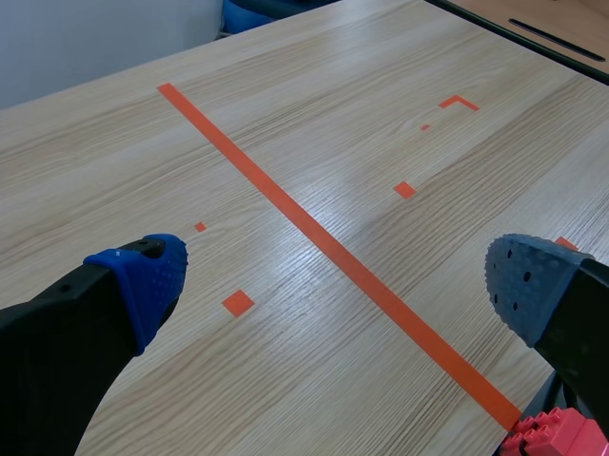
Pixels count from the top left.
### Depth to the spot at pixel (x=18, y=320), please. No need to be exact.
0.06 m

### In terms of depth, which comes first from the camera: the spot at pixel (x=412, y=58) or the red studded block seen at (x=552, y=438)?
the red studded block seen at (x=552, y=438)

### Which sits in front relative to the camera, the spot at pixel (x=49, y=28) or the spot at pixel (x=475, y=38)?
the spot at pixel (x=475, y=38)

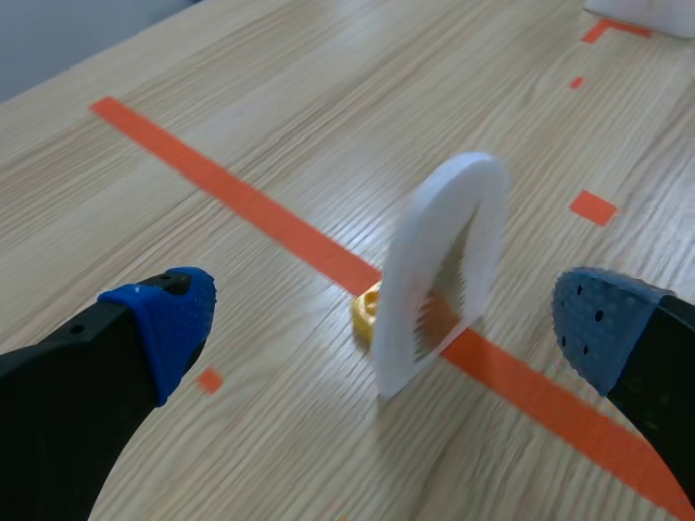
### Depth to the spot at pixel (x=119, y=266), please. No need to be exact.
0.23 m

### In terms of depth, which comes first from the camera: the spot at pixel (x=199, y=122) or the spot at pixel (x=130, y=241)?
the spot at pixel (x=130, y=241)

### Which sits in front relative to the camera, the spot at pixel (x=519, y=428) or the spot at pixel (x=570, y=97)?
the spot at pixel (x=519, y=428)

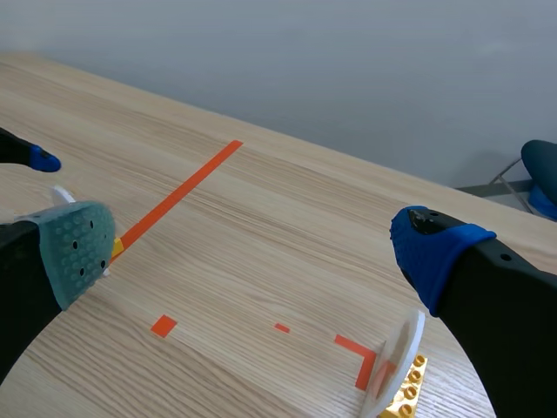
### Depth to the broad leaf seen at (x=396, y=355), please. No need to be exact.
0.27 m

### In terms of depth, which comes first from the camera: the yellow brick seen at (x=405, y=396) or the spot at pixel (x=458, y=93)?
the yellow brick seen at (x=405, y=396)

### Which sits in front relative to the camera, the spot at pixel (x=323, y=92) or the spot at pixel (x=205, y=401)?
the spot at pixel (x=205, y=401)

